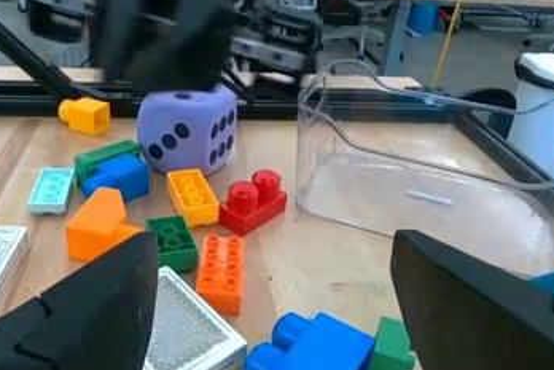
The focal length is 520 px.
Looking at the image, the blue brick located at (304, 369) is positioned relative to the green brick located at (177, 247) in this vertical direction: down.
Carrying the blue brick located at (304, 369) to the green brick located at (177, 247) means a horizontal move to the left in the frame.
